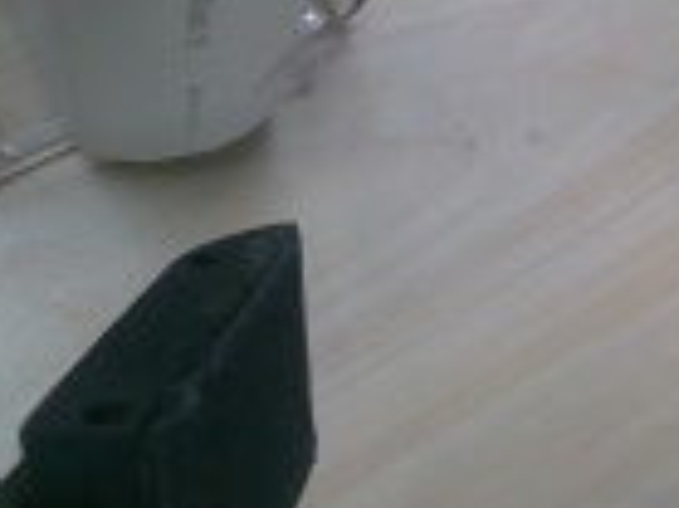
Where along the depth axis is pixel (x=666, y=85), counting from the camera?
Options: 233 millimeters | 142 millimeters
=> 233 millimeters
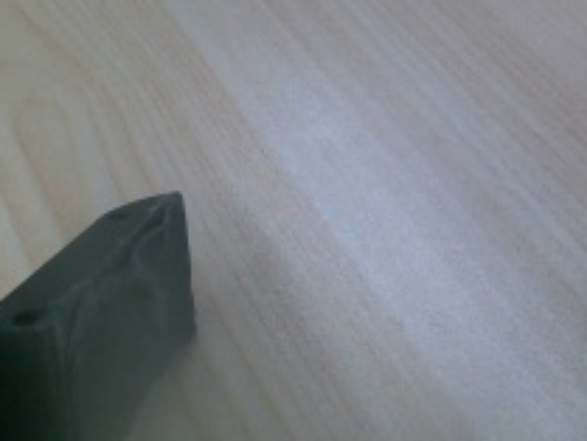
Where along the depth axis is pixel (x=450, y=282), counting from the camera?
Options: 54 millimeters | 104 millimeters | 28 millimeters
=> 104 millimeters
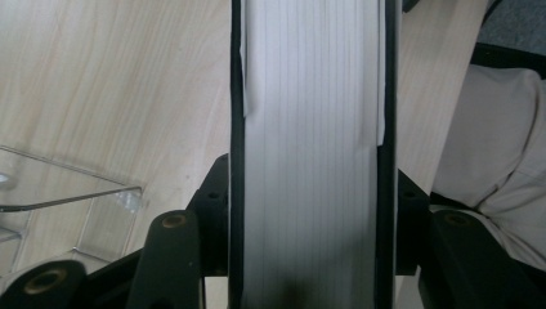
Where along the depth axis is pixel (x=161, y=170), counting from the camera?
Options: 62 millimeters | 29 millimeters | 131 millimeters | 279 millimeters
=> 279 millimeters
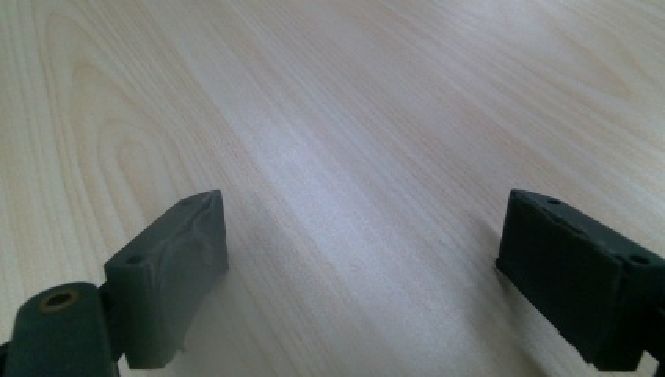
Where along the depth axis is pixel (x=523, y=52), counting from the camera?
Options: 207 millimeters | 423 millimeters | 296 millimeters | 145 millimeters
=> 145 millimeters
